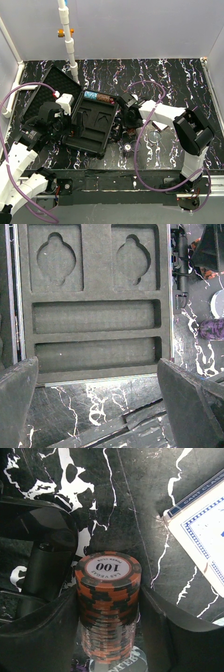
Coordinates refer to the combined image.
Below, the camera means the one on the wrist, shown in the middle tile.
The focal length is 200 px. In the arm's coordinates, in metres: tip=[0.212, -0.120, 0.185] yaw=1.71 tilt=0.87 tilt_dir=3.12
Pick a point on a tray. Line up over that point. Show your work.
Tray: pixel (97, 284)
Where the gripper would land: (79, 348)
Gap right in the image ≈ 0.021 m
Gap up in the image ≈ 0.085 m
Image right, in the arm's axes = (cos(yaw), sin(yaw)) = (cos(1.71), sin(1.71)) = (-0.139, 0.990)
Image up, in the arm's axes = (-sin(yaw), cos(yaw)) = (-0.990, -0.139)
Move = gap right * image right + gap up * image up = 0.021 * (-0.139, 0.990) + 0.085 * (-0.990, -0.139) = (-0.087, 0.009) m
Goal = tip + move = (0.212, -0.120) + (-0.087, 0.009) = (0.125, -0.111) m
Distance to move = sqrt((-0.087)^2 + 0.009^2) = 0.087 m
Lined up before the move (within 0.02 m)? 0.087 >= 0.02, so no
